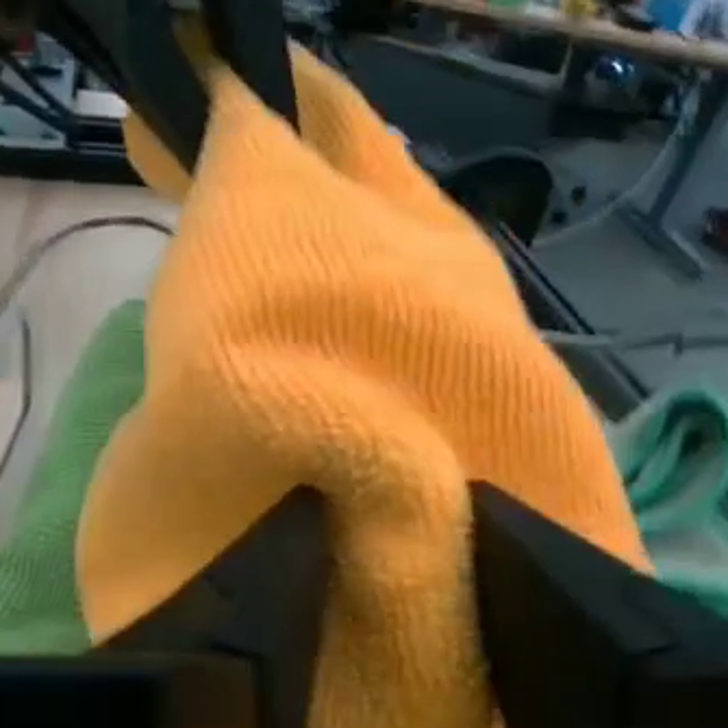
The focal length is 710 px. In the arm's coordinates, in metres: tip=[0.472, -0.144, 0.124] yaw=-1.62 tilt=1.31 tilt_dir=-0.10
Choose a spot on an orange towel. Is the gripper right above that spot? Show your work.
Orange towel: pixel (357, 377)
Going straight down, the gripper lands at: (389, 510)
Gap right in the picture ≈ -0.009 m
Gap up in the picture ≈ 0.007 m
Picture right, in the arm's axes = (cos(yaw), sin(yaw)) = (cos(-1.62), sin(-1.62)) = (-0.049, -0.999)
Picture up, in the arm's axes = (-sin(yaw), cos(yaw)) = (0.999, -0.049)
Move = gap right × picture right + gap up × picture up = -0.009 × (-0.049, -0.999) + 0.007 × (0.999, -0.049) = (0.007, 0.009) m
New position = tip + move = (0.472, -0.144) + (0.007, 0.009) = (0.479, -0.135) m
Distance to move = √(0.007² + 0.009²) = 0.011 m
Lined up (within 0.02 m)? 0.011 < 0.02, so yes
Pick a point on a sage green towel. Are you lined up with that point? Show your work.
Sage green towel: pixel (29, 624)
Going straight down, the gripper lands at: (389, 510)
Gap right in the picture ≈ -0.064 m
Gap up in the picture ≈ 0.014 m (as if seen from straight overhead; perspective puts the point's pixel below the landing spot)
Picture right, in the arm's axes = (cos(yaw), sin(yaw)) = (cos(-1.62), sin(-1.62)) = (-0.049, -0.999)
Picture up, in the arm's axes = (-sin(yaw), cos(yaw)) = (0.999, -0.049)
Move = gap right × picture right + gap up × picture up = -0.064 × (-0.049, -0.999) + 0.014 × (0.999, -0.049) = (0.017, 0.063) m
New position = tip + move = (0.472, -0.144) + (0.017, 0.063) = (0.489, -0.081) m
Distance to move = √(0.017² + 0.063²) = 0.065 m
Lined up (within 0.02 m)? 0.065 ≥ 0.02, so no
